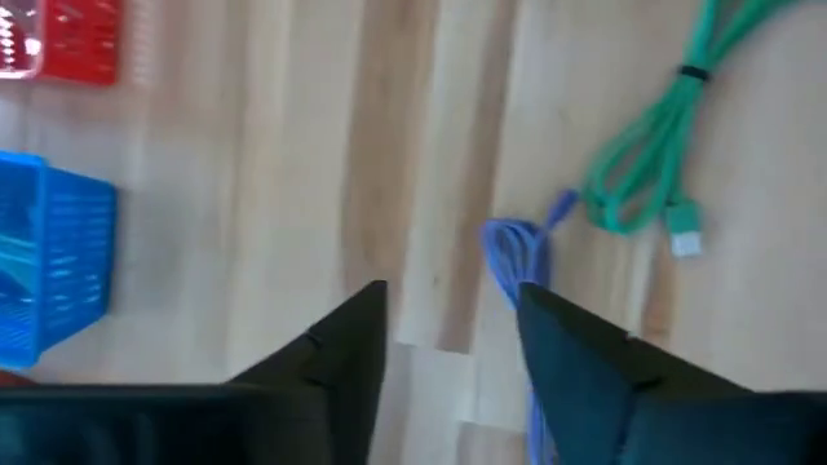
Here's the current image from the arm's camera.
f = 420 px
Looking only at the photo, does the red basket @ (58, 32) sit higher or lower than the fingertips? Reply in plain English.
In the photo, the red basket @ (58, 32) appears higher than the fingertips.

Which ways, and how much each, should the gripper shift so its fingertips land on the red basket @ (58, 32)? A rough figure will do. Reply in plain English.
8 inches to the left, 3 inches up and 6 inches forward, gripper frame.

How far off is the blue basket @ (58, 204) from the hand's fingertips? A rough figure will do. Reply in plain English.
Around 9 inches, I'd say.

